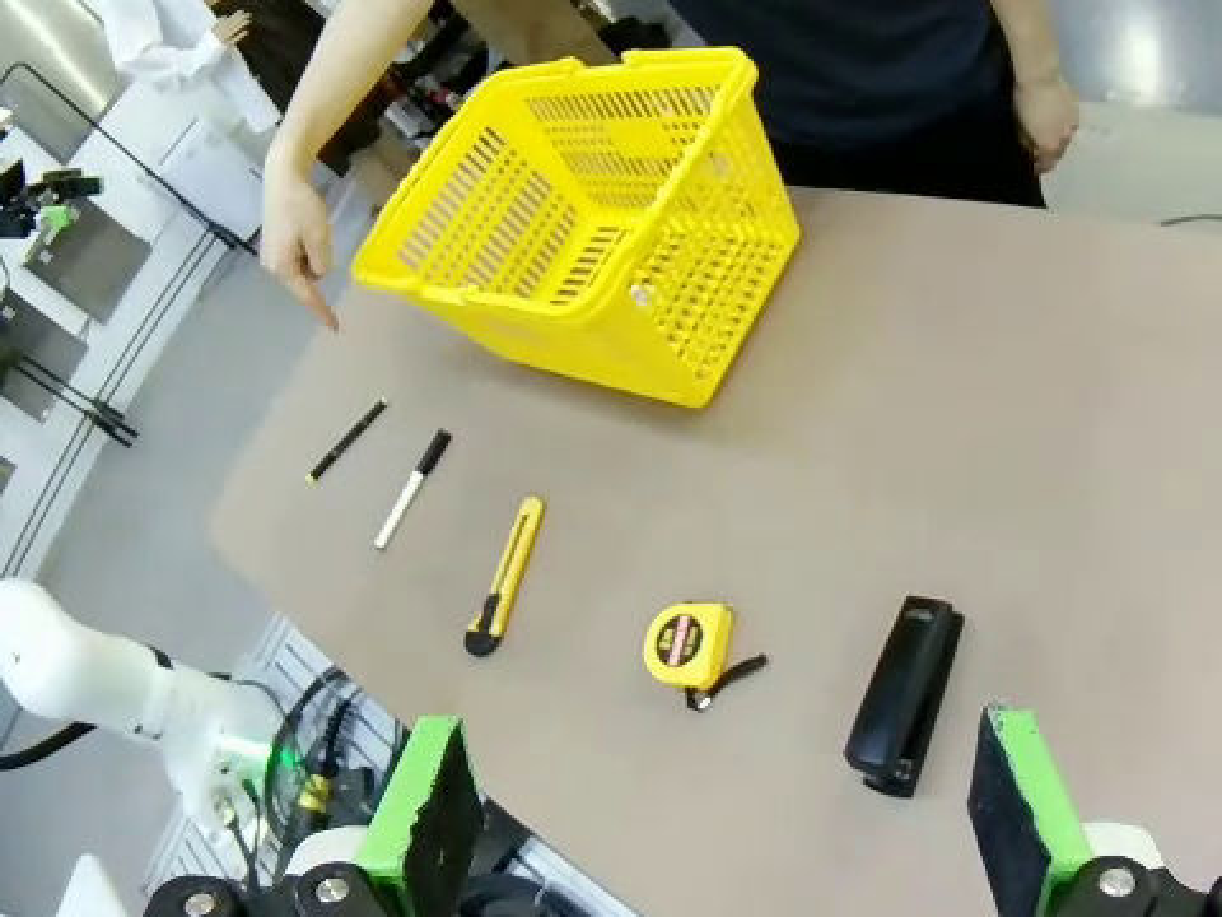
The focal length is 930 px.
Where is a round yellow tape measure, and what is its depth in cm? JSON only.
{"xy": [688, 643], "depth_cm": 63.6}
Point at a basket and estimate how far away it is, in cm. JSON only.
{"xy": [596, 222], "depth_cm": 95.0}
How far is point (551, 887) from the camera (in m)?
0.766
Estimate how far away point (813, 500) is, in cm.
66.6
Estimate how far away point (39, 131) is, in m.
3.018
